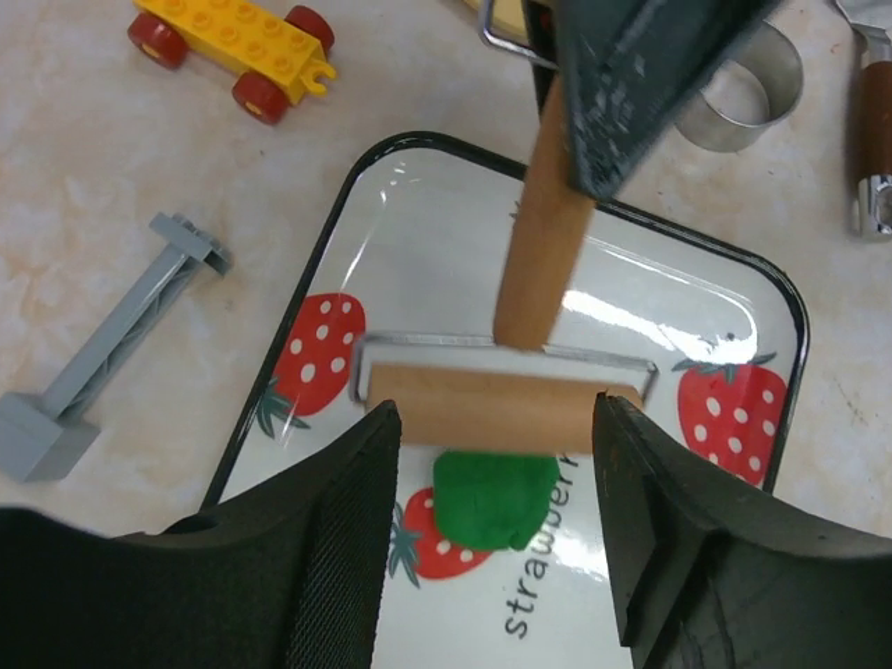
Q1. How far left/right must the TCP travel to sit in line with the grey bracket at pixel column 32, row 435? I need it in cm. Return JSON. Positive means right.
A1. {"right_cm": -21.1}

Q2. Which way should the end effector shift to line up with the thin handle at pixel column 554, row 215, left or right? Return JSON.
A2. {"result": "right"}

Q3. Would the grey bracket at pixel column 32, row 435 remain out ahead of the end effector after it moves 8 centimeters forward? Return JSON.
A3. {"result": false}

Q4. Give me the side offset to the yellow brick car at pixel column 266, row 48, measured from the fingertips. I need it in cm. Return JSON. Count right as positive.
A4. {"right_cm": -12.5}

